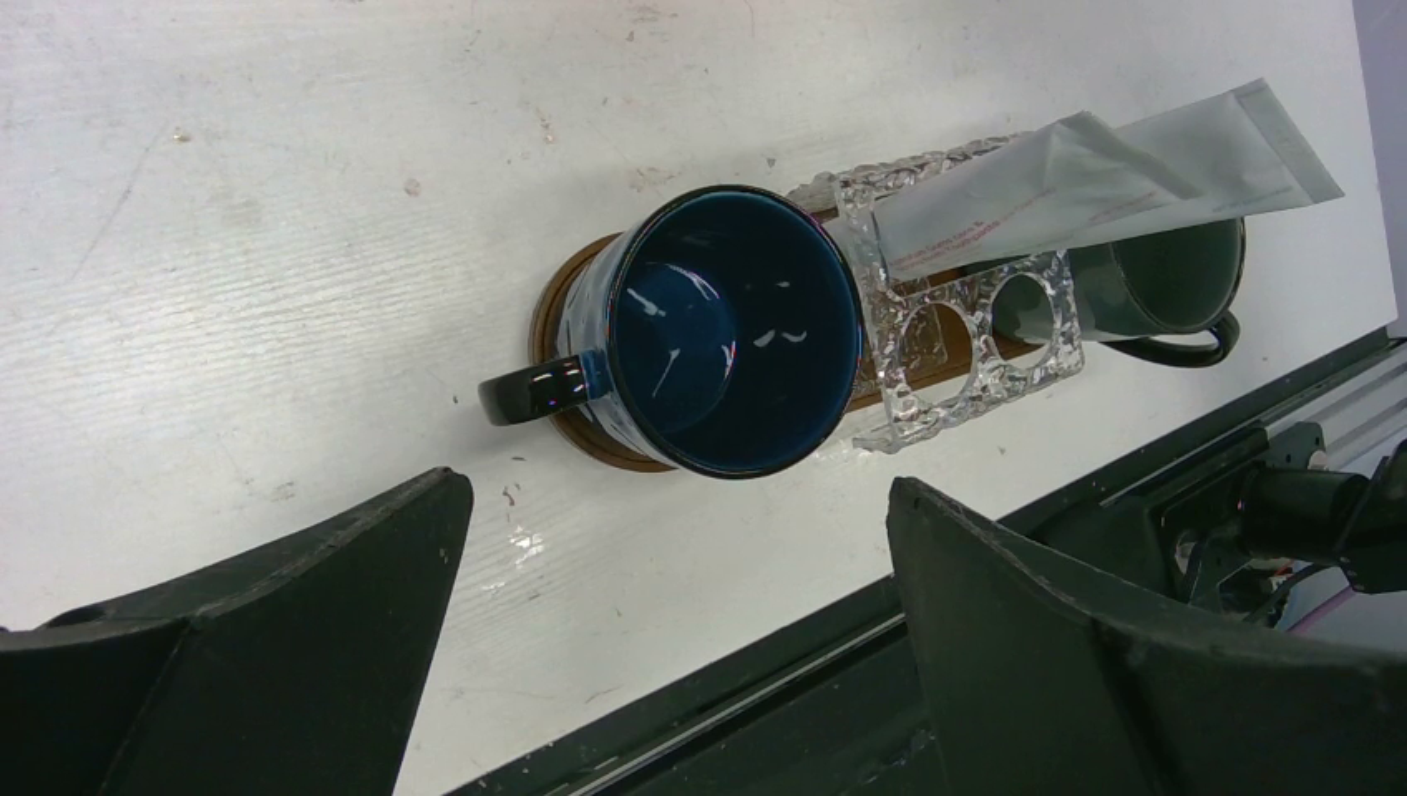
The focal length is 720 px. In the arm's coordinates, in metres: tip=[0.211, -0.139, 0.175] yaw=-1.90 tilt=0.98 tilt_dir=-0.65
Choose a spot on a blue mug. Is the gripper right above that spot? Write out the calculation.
Blue mug: at (710, 330)
Going straight down, the gripper lands at: (519, 452)
Offset right in the picture ≈ 0.069 m
Offset up in the picture ≈ 0.051 m
Picture right, in the arm's axes = (cos(yaw), sin(yaw)) = (cos(-1.90), sin(-1.90)) = (-0.323, -0.946)
Picture up, in the arm's axes = (-sin(yaw), cos(yaw)) = (0.946, -0.323)
Move = offset right · picture right + offset up · picture up = 0.069 · (-0.323, -0.946) + 0.051 · (0.946, -0.323) = (0.026, -0.082) m
Target = tip + move = (0.211, -0.139) + (0.026, -0.082) = (0.237, -0.221) m
Length of the move = √(0.026² + (-0.082)²) = 0.086 m
Lined up (within 0.02 m)? 0.086 ≥ 0.02, so no
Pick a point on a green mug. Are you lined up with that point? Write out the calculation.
Green mug: at (1155, 281)
Going straight down, the gripper lands at: (519, 452)
Offset right in the picture ≈ 0.257 m
Offset up in the picture ≈ 0.078 m
Picture right, in the arm's axes = (cos(yaw), sin(yaw)) = (cos(-1.90), sin(-1.90)) = (-0.323, -0.946)
Picture up, in the arm's axes = (-sin(yaw), cos(yaw)) = (0.946, -0.323)
Move = offset right · picture right + offset up · picture up = 0.257 · (-0.323, -0.946) + 0.078 · (0.946, -0.323) = (-0.009, -0.268) m
Target = tip + move = (0.211, -0.139) + (-0.009, -0.268) = (0.202, -0.407) m
Length of the move = √((-0.009)² + (-0.268)²) = 0.268 m
Lined up (within 0.02 m)? 0.268 ≥ 0.02, so no
